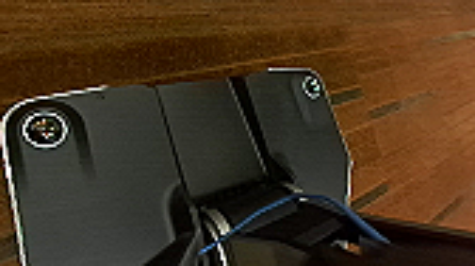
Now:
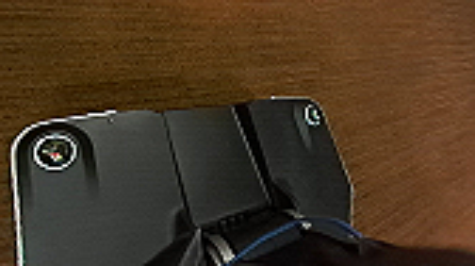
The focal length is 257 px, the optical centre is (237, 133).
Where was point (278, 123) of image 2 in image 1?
[276, 96]
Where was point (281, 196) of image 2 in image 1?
[278, 170]
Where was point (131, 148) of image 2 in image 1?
[124, 125]
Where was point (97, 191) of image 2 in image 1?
[92, 168]
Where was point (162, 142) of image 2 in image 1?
[156, 118]
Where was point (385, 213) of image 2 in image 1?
[381, 183]
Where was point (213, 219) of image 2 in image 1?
[210, 191]
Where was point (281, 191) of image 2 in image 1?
[278, 165]
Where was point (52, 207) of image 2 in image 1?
[47, 186]
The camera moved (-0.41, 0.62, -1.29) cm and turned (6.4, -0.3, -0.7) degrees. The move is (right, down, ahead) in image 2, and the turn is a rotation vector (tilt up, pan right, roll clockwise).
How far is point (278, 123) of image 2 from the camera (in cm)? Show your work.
Match in image 1: (276, 96)
Lens distortion: small
Corrected for the turn = (276, 96) rotated by (-6.4, 0.3, 0.7) degrees = (277, 125)
Parallax in y = 125 - 123 = 2 px, too small to triangulate
Depth ≈ 61.0 cm
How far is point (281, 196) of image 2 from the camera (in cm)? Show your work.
Match in image 1: (278, 170)
Lens distortion: small
Corrected for the turn = (278, 170) rotated by (-6.4, 0.3, 0.7) degrees = (280, 200)
Parallax in y = 200 - 196 = 4 px, too small to triangulate
Depth ≈ 54.8 cm
